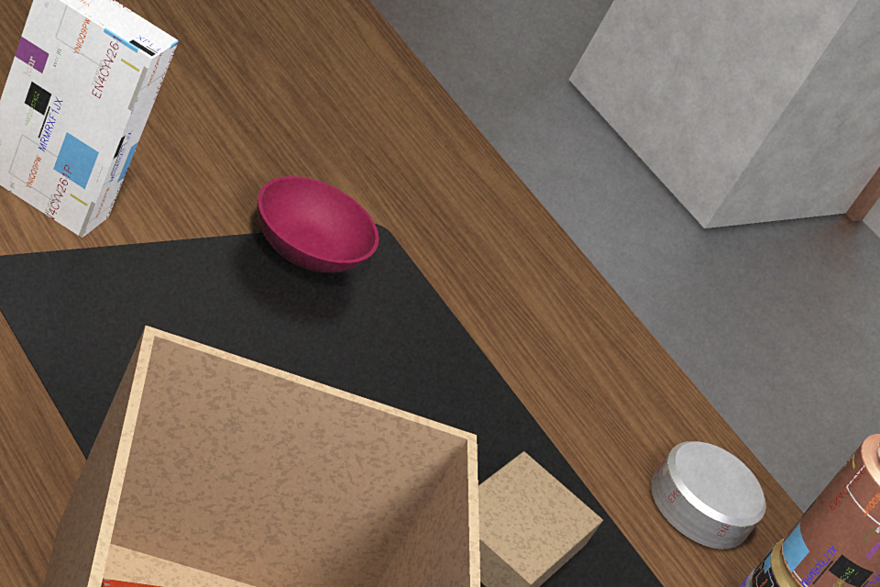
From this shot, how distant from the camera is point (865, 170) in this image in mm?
3487

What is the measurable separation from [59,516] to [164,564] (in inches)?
2.77

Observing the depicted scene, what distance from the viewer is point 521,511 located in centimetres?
114.5

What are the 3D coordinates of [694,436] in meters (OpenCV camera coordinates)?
(0.208, 0.117, 1.354)

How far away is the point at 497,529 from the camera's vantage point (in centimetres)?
112.1

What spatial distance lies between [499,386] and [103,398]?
331 millimetres

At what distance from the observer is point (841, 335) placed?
3194mm

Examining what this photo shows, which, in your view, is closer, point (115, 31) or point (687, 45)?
point (115, 31)

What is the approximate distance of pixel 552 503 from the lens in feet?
3.82

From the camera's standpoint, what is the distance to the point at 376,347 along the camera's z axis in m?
1.26

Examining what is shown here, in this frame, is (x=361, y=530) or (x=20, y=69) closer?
(x=361, y=530)

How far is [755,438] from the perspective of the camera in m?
2.81

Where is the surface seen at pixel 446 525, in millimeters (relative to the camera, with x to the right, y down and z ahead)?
(4, 131, 934)

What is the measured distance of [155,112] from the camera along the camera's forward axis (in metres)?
1.37

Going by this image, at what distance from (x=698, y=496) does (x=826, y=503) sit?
0.423ft

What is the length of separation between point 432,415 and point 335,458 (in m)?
0.28

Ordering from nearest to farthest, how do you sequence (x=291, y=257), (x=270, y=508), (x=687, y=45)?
(x=270, y=508) → (x=291, y=257) → (x=687, y=45)
